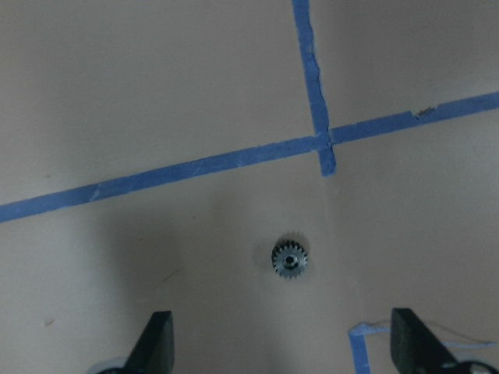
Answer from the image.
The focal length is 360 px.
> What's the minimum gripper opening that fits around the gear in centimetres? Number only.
2.2
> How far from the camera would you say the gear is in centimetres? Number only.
22.3
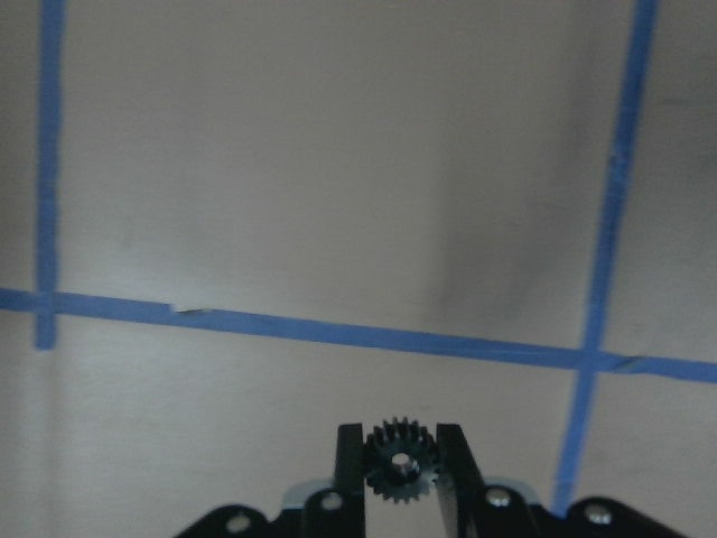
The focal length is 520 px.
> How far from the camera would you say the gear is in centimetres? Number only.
14.0
